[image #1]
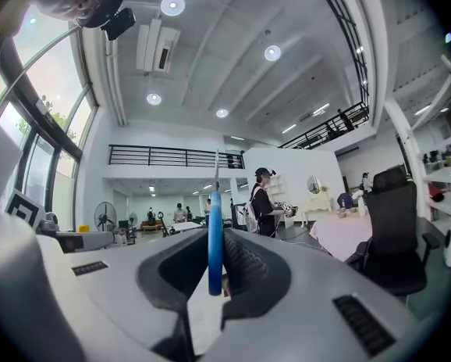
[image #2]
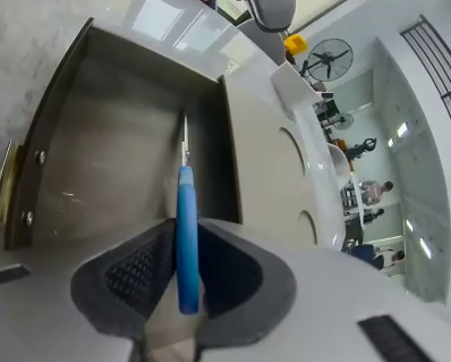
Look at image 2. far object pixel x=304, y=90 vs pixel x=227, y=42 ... Pixel x=304, y=90
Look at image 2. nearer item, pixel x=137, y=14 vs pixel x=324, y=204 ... Pixel x=137, y=14
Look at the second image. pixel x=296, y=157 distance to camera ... 0.22 m
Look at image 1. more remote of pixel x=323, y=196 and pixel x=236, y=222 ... Pixel x=236, y=222
